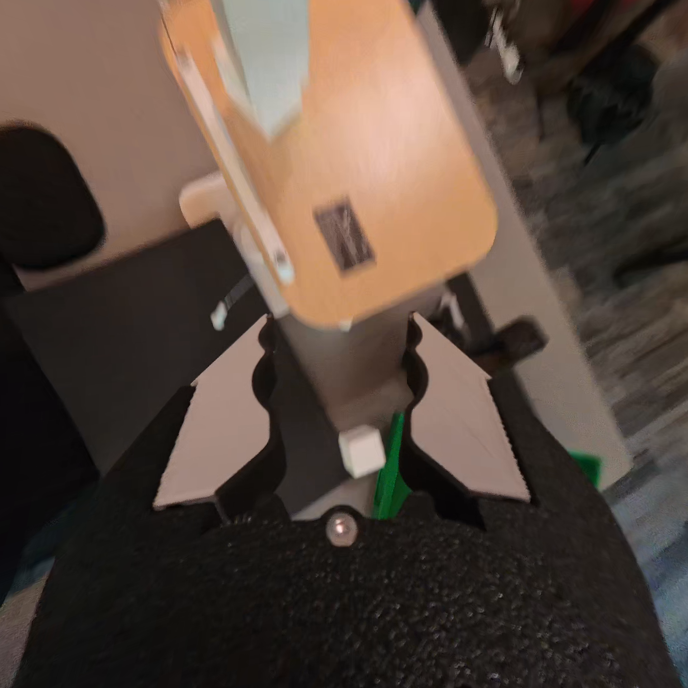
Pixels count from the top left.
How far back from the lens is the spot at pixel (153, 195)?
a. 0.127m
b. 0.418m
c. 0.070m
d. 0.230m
b
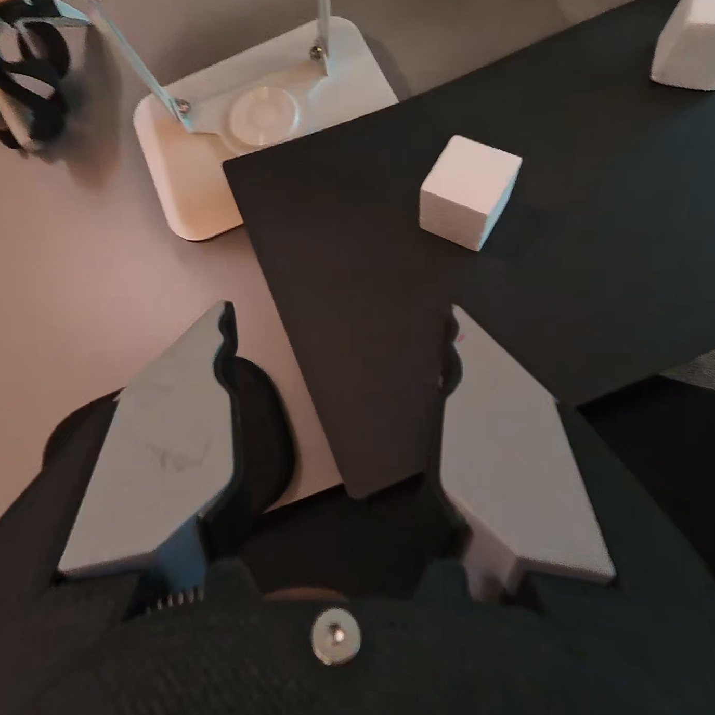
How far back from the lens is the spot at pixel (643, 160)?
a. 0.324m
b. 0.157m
a
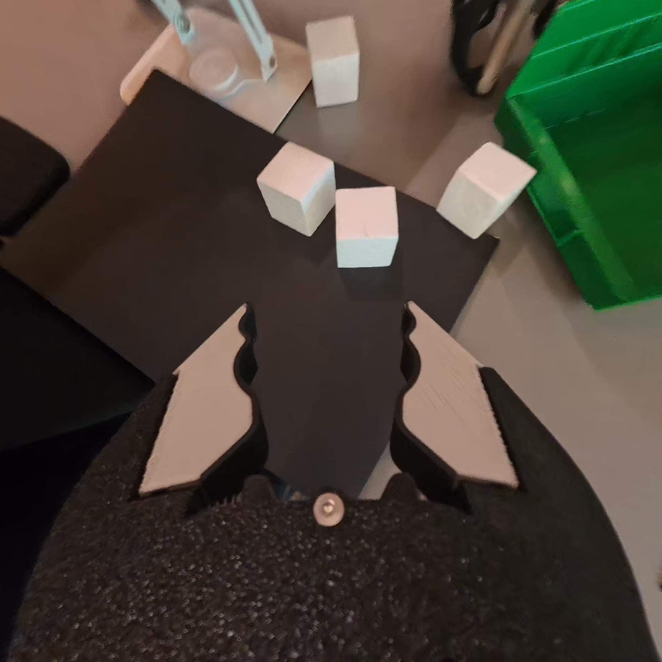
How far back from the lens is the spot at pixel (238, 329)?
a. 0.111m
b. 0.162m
a
